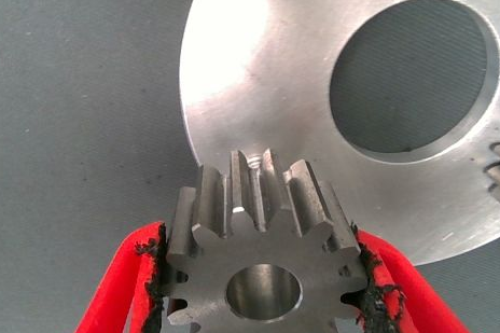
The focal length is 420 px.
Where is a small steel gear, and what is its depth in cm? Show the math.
Position in the image: (264, 249)
Edges: (167, 256), (358, 256)
Size in pixels = 358 - 167 = 191 px
Actual size ≈ 3.6 cm
Depth = focal length * actual size / size in pixels = 420 * 3.6 / 191 = 7.9 cm
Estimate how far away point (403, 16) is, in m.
0.122
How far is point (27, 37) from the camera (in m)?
0.124
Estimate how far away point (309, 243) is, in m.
0.079
